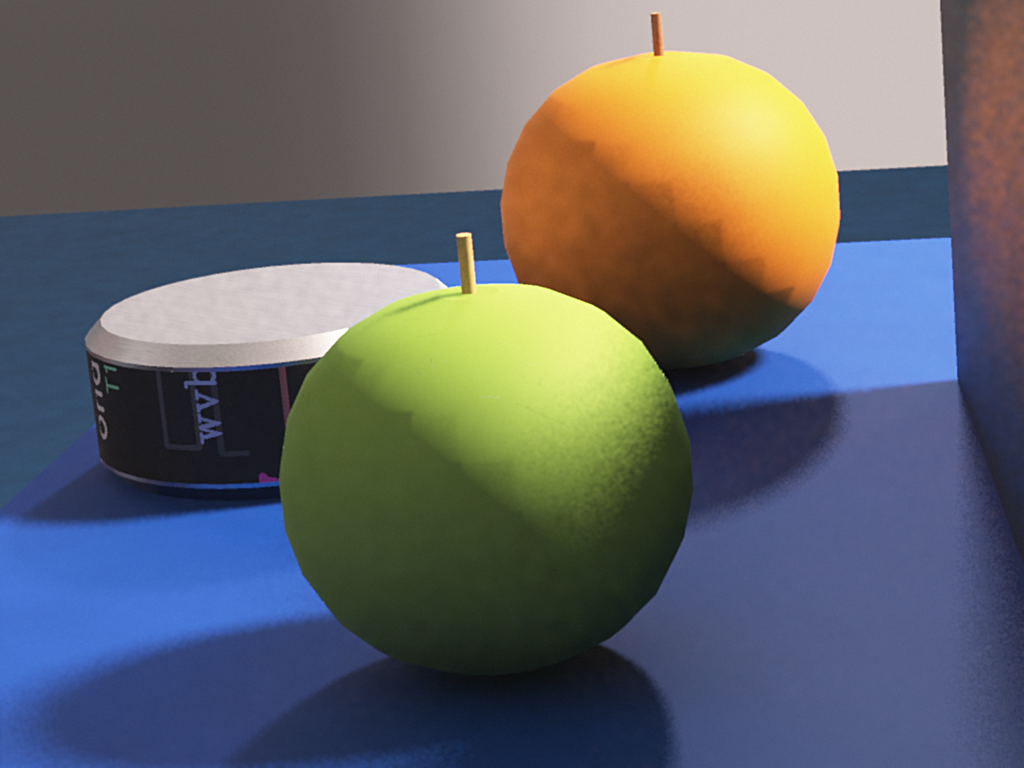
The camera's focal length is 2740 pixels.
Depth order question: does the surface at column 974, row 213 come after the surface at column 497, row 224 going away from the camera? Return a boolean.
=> False
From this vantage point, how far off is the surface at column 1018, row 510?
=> Approximately 510 millimeters.
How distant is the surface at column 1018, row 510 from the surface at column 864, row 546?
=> Approximately 32 millimeters.
